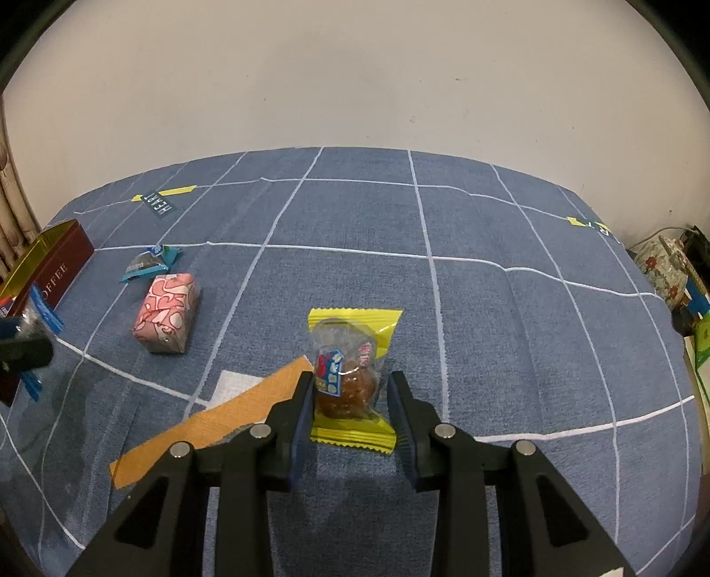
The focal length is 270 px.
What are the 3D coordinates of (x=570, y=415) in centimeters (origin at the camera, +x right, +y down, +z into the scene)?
(12.6, 6.2, 10.9)

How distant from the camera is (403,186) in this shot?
270 millimetres

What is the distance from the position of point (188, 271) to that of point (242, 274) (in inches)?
1.98

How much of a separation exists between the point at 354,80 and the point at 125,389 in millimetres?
421

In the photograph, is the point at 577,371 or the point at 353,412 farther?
the point at 577,371

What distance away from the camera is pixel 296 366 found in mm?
137

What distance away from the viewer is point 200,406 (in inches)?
4.70

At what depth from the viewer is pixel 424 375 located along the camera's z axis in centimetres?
13.3

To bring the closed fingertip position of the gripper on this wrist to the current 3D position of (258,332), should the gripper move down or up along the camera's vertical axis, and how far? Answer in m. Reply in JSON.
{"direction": "up", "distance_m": 0.022}

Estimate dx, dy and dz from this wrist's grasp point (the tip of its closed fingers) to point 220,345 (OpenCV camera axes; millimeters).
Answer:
(-76, -14, 15)

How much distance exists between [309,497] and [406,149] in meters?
0.415

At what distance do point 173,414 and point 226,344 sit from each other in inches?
2.04

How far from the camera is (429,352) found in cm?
14.1

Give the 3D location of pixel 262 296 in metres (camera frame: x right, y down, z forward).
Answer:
(-0.056, -0.006, 0.168)

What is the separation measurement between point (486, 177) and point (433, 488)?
0.362 metres

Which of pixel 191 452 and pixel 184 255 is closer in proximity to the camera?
pixel 191 452

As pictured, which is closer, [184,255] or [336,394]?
[336,394]

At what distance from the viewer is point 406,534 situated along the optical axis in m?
0.083

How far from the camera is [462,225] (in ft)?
0.729

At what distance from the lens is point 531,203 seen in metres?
0.266

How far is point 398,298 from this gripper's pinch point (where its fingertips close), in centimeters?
6.3

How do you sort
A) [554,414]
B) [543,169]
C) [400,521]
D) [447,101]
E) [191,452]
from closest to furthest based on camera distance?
[191,452]
[400,521]
[554,414]
[447,101]
[543,169]

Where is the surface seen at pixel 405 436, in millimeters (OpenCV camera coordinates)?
(18, 41, 78)

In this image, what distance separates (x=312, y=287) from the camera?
0.173m

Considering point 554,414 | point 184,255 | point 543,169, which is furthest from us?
point 543,169

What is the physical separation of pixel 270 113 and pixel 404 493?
0.460 meters

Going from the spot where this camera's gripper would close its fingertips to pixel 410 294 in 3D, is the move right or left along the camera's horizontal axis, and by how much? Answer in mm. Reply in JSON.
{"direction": "right", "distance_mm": 37}
